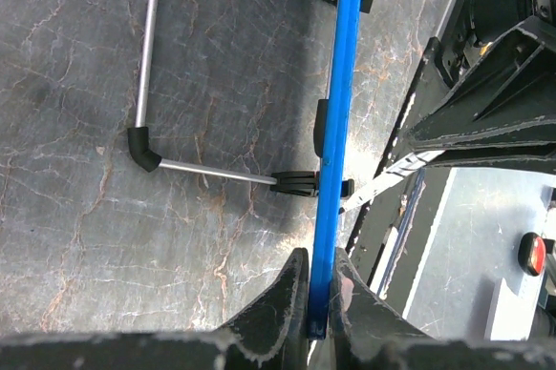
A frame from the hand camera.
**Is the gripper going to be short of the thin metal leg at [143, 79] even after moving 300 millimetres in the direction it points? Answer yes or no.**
No

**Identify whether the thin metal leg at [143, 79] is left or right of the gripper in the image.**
Left

